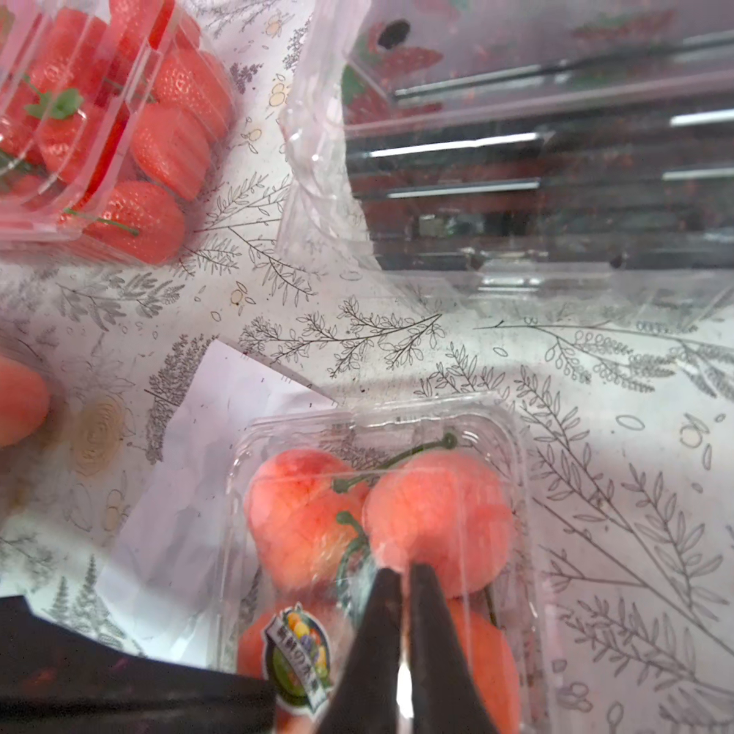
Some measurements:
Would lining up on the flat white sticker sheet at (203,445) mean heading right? nope
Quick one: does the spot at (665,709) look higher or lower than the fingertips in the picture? lower
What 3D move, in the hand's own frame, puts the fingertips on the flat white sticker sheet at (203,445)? left by 9.2 cm, down by 2.9 cm, forward by 8.8 cm
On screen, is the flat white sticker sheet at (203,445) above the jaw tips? yep
